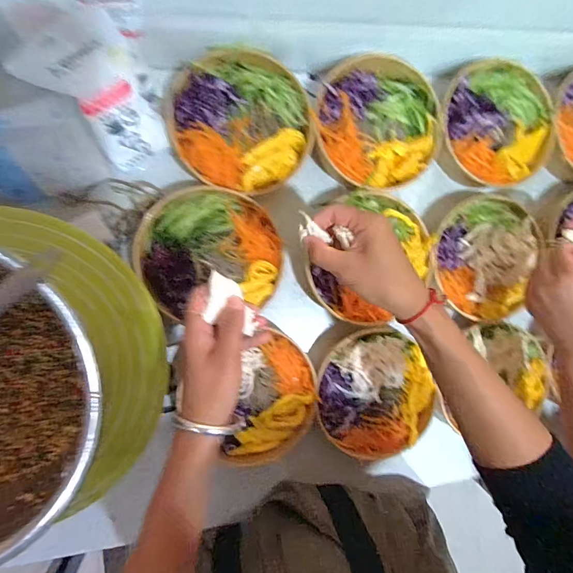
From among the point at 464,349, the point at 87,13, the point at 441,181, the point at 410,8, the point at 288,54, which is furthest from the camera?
the point at 441,181

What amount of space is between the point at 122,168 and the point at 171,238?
103 mm

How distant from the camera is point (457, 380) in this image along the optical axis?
310mm

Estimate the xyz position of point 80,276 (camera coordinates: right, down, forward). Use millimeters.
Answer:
(-187, -9, 340)

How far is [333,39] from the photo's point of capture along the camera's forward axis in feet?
1.581

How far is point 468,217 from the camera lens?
1.739 ft

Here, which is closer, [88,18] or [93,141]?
[88,18]

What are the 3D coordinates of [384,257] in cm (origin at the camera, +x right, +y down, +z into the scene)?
(8.2, -2.4, 31.1)

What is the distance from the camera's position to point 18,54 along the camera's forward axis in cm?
36.9

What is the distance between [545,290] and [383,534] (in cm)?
33.5

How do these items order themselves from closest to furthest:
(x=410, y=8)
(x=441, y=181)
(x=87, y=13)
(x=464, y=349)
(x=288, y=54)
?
(x=464, y=349) → (x=87, y=13) → (x=410, y=8) → (x=288, y=54) → (x=441, y=181)

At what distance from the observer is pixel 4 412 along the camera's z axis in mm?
317

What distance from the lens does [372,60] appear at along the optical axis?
49.3 cm

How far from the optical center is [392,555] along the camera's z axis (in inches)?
16.65

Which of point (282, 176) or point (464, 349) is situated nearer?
point (464, 349)

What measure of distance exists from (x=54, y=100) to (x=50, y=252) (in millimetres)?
174

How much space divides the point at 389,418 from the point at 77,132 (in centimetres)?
52.2

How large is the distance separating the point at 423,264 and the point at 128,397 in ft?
1.303

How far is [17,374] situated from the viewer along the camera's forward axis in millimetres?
322

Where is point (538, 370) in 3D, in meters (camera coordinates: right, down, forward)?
(0.373, 0.124, 0.552)

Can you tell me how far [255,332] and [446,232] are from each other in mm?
336

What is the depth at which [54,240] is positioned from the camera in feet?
1.085

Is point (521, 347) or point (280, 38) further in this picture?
point (521, 347)
